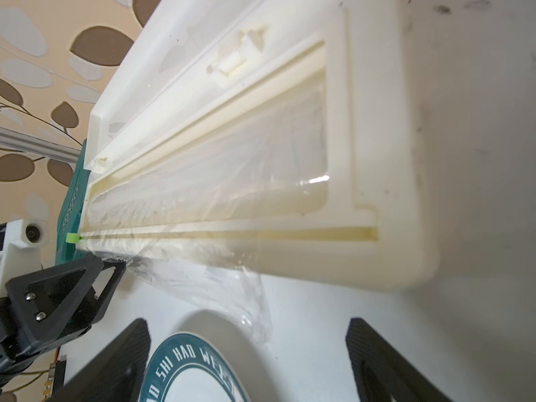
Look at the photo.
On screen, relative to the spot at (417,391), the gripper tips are higher.
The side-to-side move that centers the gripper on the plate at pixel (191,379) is 4.3 cm to the left.
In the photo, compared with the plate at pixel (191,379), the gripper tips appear higher.
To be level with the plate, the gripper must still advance 4.7 cm.
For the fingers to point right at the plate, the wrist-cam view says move down.
